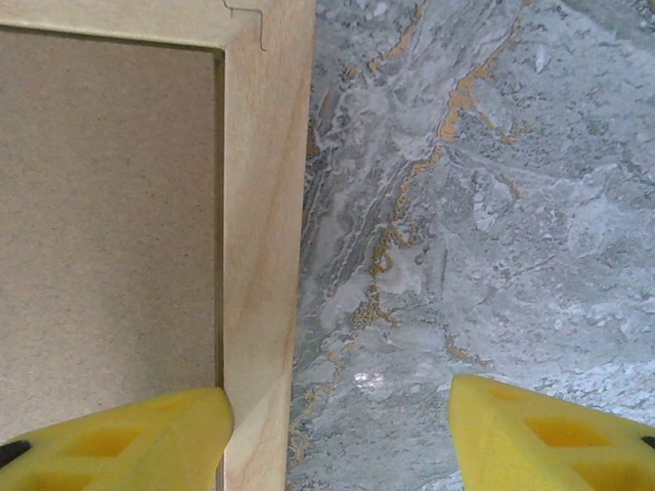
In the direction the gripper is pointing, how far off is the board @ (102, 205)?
approx. 0.3 inches
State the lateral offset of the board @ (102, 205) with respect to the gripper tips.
left by 1.9 inches
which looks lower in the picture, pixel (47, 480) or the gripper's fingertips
pixel (47, 480)
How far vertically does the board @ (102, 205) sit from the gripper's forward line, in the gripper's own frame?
up by 1.8 inches
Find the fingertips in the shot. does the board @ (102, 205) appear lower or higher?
higher
